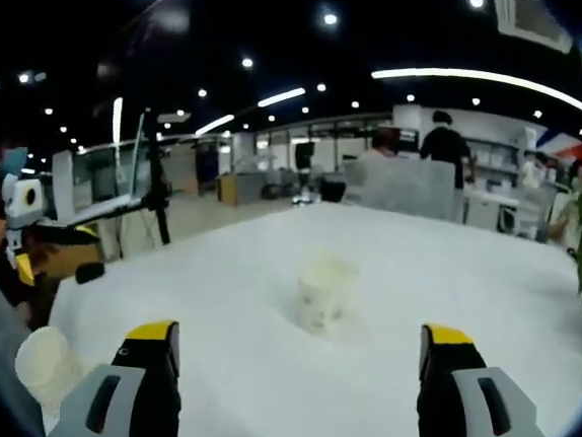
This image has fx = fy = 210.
1. Would pixel column 285, row 240 be farther from the viewpoint than pixel column 412, row 65?
No
2. Can you tell if pixel column 436, row 197 is more than 70 inches away from the camera?
No
3. Need depth of pixel column 183, row 358 from the camera.
Approximately 7.6 inches
